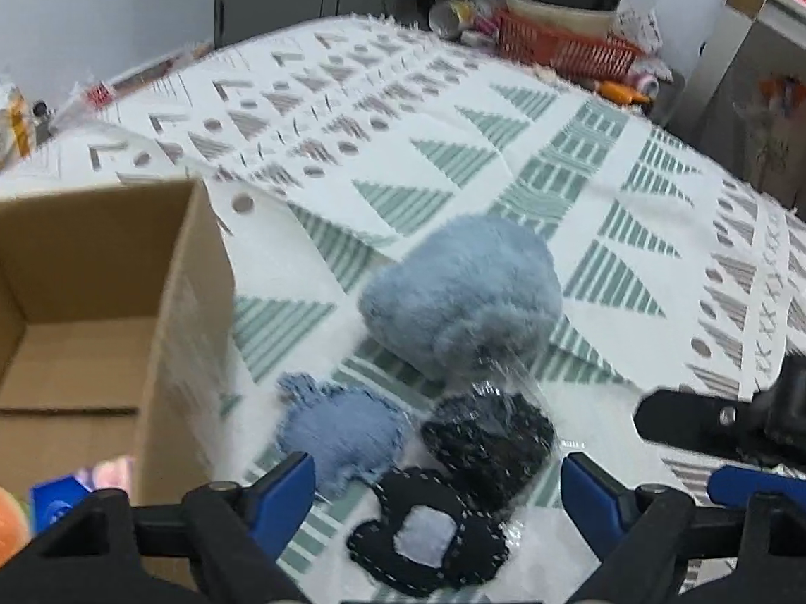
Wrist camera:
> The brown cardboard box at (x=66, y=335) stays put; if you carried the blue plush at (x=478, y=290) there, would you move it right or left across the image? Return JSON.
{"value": "left"}
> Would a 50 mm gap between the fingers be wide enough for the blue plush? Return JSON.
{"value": false}
